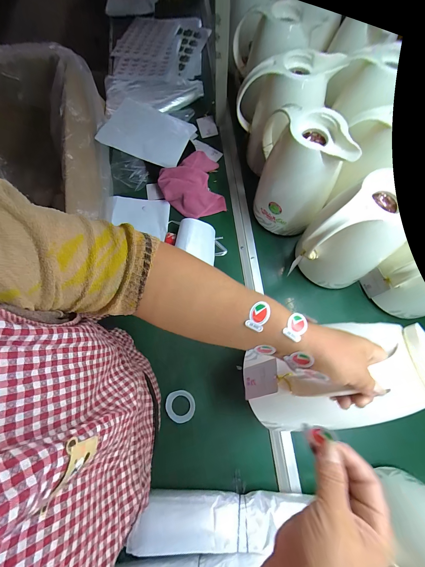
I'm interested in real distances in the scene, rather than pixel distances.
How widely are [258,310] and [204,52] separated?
1006mm

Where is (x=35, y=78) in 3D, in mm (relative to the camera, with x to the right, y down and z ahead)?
(-441, -511, 600)

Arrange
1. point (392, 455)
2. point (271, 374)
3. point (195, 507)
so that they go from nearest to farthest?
point (271, 374) → point (195, 507) → point (392, 455)

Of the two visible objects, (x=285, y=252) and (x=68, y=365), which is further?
(x=285, y=252)

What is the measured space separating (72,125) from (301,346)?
72.2 centimetres

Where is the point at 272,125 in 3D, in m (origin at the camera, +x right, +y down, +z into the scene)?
(0.123, -0.322, 0.489)

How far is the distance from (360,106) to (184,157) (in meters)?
0.42

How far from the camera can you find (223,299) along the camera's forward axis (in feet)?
0.82

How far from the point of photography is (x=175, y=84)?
2.434 feet

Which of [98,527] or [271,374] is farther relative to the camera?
[271,374]

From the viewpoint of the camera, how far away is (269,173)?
52.0 centimetres

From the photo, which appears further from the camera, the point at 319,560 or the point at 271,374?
the point at 271,374

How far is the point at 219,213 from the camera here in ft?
2.05

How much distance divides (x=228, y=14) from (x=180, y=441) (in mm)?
885

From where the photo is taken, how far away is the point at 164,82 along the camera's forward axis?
0.75 metres

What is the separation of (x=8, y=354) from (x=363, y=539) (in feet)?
0.94

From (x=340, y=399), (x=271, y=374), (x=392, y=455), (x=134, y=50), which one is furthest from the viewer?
(x=134, y=50)

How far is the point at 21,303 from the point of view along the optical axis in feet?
0.58

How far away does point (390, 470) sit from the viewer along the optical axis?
42.6 cm

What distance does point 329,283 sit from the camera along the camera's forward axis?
534 mm

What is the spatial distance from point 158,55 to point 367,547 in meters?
1.17

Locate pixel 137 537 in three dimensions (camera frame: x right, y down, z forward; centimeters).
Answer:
(-12.1, 41.1, 38.9)

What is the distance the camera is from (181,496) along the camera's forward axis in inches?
16.60
